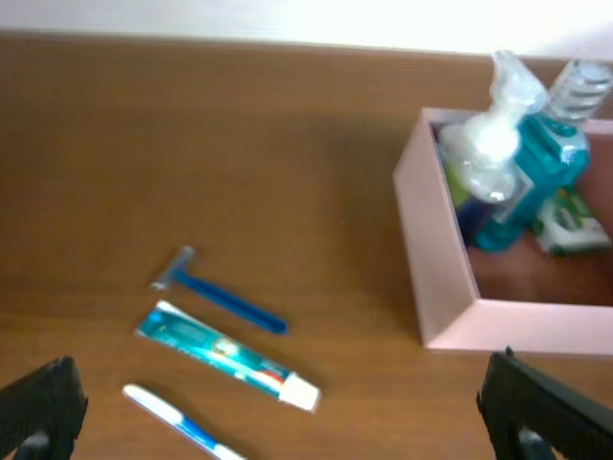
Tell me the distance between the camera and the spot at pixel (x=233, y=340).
Around 323 mm
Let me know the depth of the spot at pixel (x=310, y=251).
Around 389 mm
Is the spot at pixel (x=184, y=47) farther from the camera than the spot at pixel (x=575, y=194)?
Yes
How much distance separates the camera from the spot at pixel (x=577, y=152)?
Around 307 mm
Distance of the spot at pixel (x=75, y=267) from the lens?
Around 354 mm
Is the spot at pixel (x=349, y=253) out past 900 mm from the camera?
No
